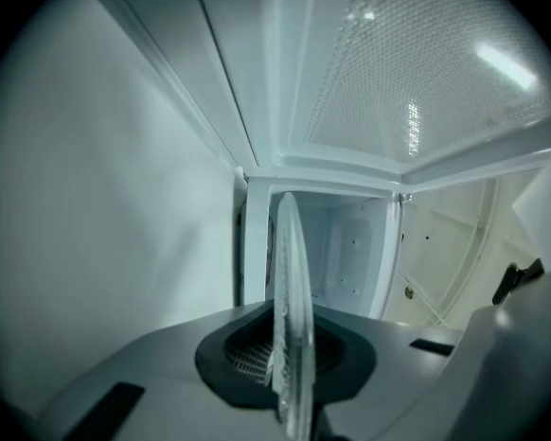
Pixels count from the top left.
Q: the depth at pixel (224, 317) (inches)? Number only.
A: 2.9
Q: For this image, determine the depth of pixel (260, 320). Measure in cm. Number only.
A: 7.3
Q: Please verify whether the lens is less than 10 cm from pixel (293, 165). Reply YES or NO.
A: NO
